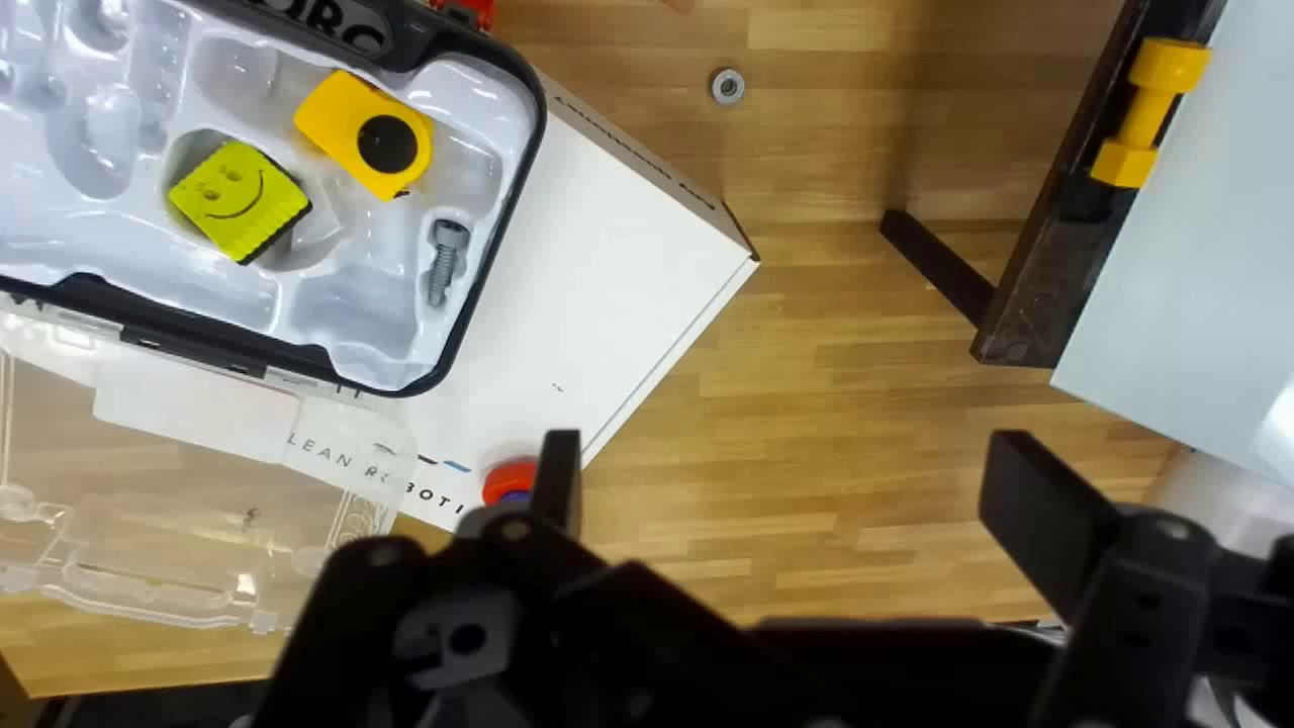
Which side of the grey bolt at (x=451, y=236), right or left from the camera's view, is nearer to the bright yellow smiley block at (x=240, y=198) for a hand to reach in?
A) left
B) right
A) left
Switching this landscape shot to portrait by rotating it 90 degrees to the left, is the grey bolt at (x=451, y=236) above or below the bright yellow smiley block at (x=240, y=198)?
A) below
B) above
B) above
